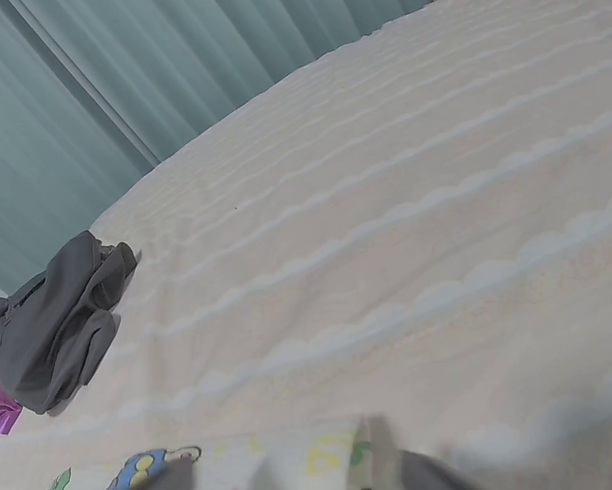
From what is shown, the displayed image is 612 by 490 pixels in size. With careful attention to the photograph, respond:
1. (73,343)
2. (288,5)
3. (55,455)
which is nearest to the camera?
(55,455)

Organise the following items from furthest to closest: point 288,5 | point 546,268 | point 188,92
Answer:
point 188,92
point 288,5
point 546,268

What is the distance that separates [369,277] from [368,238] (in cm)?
3.5

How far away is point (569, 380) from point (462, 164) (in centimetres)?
16.5

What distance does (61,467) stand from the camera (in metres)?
0.198

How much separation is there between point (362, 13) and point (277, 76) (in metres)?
0.426

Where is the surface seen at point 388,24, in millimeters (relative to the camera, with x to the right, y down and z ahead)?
(255, -683, 901)

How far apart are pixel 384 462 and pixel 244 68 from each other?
4.618ft

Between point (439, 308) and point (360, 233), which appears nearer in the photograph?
point (439, 308)

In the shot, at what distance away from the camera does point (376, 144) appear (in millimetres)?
309

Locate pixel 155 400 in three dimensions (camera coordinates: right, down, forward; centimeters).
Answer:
(-11.0, 11.0, 20.0)

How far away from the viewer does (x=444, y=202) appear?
0.200m

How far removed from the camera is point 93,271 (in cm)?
38.2

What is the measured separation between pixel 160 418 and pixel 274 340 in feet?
0.324

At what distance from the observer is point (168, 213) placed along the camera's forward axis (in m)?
0.540

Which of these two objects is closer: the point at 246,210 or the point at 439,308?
the point at 439,308

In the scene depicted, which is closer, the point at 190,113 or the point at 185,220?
the point at 185,220

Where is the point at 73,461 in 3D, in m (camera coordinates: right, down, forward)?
(-0.203, 0.180, 0.197)

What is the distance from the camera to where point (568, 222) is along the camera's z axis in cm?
14.1

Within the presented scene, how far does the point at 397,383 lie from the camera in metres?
0.130

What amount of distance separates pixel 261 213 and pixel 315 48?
117.0 cm

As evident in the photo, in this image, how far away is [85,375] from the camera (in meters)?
0.281

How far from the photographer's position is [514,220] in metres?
0.161
